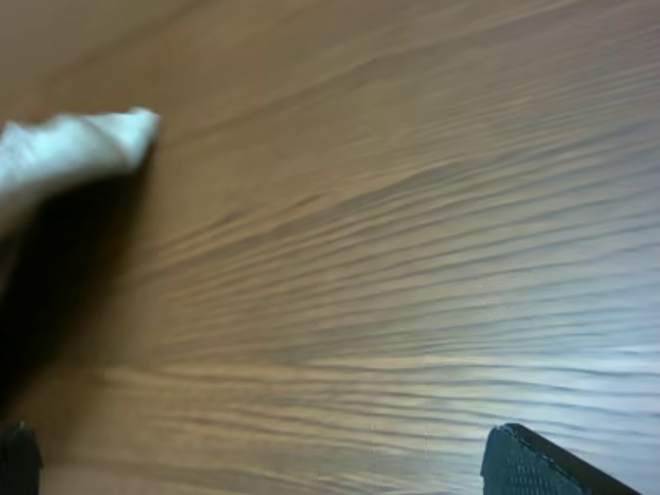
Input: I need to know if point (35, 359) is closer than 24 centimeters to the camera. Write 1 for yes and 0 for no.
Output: 0
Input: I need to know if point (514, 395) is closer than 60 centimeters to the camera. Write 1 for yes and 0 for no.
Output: 1
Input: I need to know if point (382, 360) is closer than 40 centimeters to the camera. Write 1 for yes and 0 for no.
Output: 1
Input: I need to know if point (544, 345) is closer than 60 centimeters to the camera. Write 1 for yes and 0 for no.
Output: 1
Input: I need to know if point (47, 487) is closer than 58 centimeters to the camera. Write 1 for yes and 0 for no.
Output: 1
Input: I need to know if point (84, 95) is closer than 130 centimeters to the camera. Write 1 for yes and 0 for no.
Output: 1
